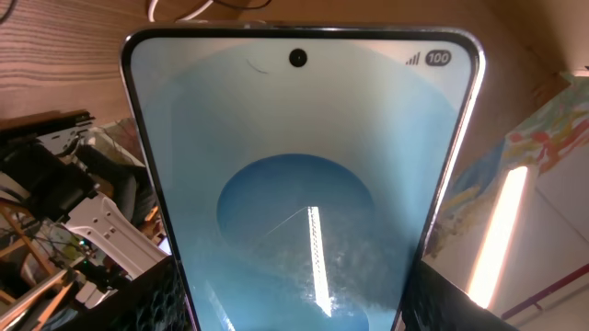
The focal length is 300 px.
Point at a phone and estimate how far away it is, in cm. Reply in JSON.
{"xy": [304, 119], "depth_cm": 6.4}
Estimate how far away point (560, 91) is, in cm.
76.2
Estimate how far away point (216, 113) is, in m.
0.063
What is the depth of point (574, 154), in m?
2.408
